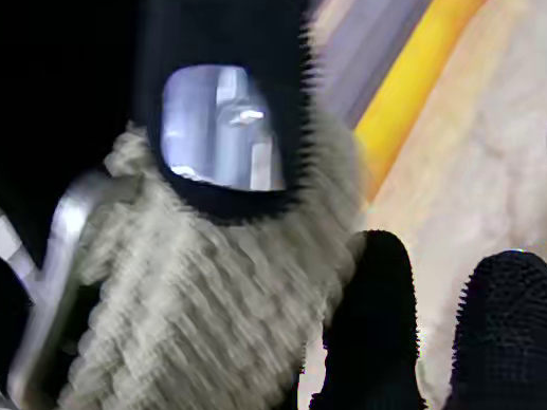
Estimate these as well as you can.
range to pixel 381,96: 0.72 m.
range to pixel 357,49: 0.72 m.
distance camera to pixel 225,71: 0.07 m.
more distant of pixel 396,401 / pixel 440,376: Pixel 440,376.
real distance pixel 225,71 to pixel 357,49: 0.68 m.
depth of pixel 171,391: 0.08 m.
